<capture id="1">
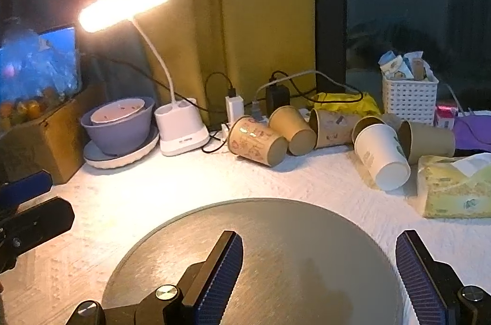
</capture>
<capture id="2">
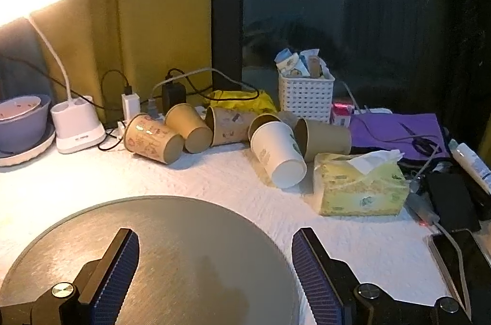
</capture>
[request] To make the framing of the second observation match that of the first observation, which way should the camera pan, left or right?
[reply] Left
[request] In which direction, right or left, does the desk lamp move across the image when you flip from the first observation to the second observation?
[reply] Left
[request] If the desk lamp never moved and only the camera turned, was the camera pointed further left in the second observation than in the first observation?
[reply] No
